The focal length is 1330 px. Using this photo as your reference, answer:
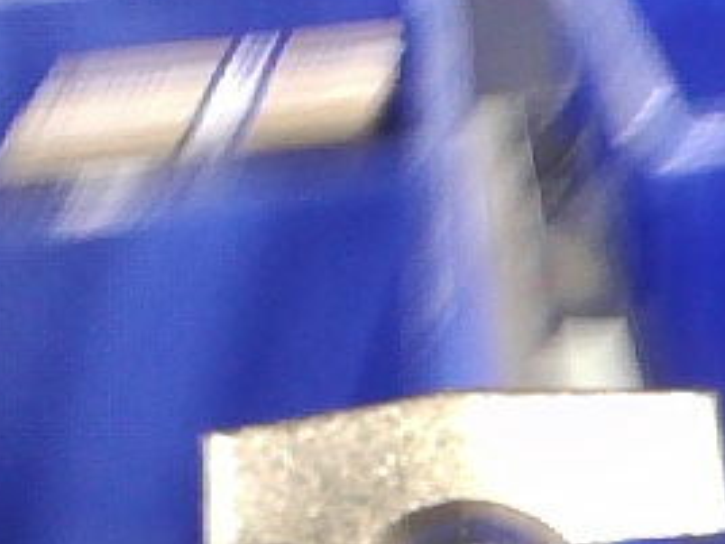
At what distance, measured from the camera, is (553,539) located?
0.109 m

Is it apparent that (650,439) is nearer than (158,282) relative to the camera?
Yes

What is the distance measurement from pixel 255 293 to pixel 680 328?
0.188 meters

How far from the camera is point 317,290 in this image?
0.549 m

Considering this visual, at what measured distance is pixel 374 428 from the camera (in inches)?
4.34

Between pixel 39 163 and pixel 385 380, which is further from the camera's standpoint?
pixel 39 163

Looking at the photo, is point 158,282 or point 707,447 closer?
point 707,447

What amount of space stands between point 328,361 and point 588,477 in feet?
1.505

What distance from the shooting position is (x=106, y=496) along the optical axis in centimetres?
59.0

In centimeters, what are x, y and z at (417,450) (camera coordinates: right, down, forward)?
(0.5, 1.5, 10.9)

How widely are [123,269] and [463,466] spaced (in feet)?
1.471

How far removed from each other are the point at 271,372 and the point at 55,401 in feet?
0.295

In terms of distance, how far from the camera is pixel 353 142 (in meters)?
0.813

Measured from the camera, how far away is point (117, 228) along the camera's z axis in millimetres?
537

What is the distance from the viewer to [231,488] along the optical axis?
0.111 meters

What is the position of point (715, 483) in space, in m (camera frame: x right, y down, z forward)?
(0.030, 0.018, 0.112)

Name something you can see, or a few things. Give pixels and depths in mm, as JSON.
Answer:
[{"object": "flat handle", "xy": [469, 477], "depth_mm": 109}]

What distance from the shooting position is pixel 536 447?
4.33 inches
